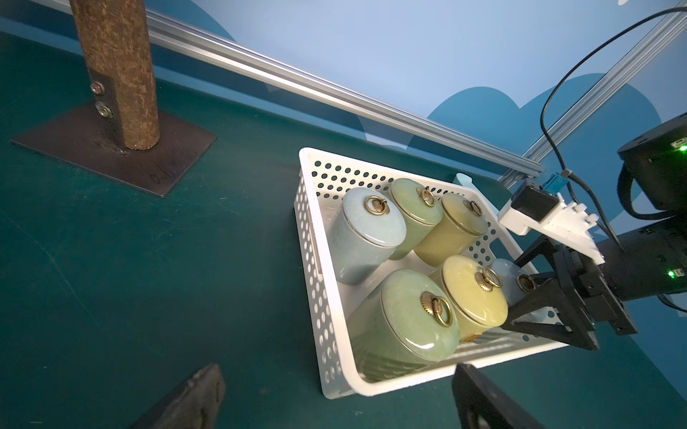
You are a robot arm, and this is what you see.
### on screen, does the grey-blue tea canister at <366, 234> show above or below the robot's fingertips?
In the 2D image, the grey-blue tea canister at <366, 234> is above the robot's fingertips.

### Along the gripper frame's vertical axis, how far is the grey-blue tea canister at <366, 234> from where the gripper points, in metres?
It's 0.021 m down.

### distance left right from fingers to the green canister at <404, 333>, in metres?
0.050 m right, more or less.

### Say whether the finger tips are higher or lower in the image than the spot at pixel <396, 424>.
The finger tips are higher in the image.

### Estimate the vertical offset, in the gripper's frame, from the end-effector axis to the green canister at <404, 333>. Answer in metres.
Move the gripper 0.059 m down.

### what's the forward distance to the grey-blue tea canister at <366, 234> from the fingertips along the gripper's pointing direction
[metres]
Approx. 0.146 m.

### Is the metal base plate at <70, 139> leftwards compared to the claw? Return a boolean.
true

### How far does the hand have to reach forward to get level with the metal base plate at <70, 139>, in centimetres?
About 21.3 cm.

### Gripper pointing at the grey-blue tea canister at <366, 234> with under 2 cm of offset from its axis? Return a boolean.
false

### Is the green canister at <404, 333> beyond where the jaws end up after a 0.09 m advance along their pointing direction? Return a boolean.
false

